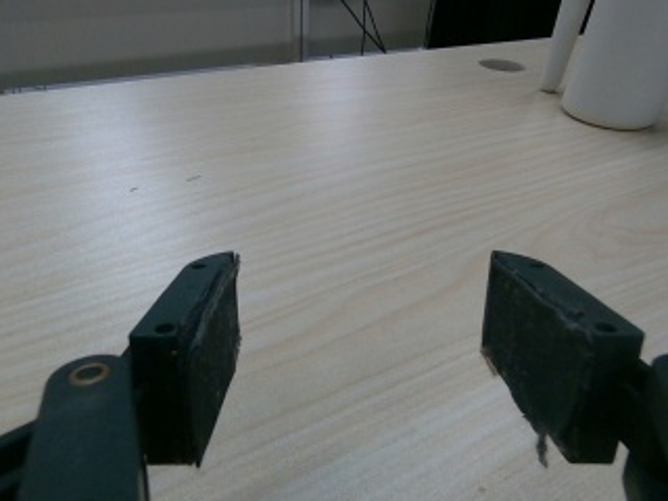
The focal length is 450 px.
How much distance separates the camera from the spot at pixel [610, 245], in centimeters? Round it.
Approx. 22 cm
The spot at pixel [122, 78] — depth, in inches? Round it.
Approx. 52 in
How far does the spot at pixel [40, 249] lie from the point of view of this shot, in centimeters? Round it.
Approx. 19 cm
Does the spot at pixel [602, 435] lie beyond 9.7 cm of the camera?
No
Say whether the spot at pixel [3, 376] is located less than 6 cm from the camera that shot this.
No
